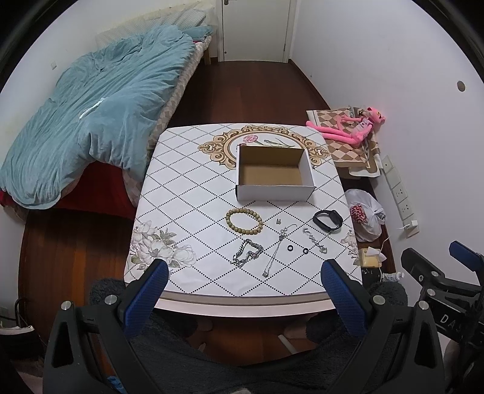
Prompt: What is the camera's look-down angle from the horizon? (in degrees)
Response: 60

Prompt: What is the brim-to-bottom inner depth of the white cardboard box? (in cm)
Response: 7

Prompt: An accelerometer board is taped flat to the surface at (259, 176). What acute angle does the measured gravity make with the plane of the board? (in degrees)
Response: 89

